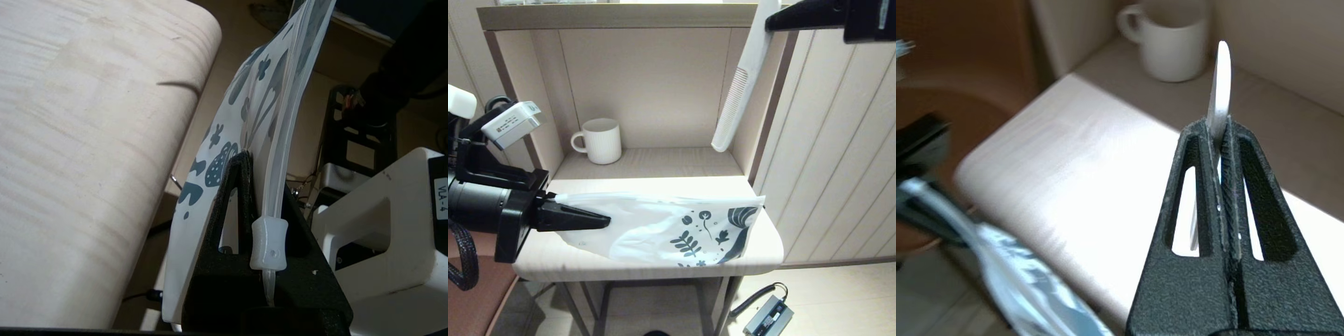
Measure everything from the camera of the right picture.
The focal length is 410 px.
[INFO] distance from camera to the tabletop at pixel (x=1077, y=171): 20.0 inches
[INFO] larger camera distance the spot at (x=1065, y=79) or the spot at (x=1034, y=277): the spot at (x=1065, y=79)
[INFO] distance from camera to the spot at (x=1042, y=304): 12.9 inches
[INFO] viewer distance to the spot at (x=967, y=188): 21.0 inches
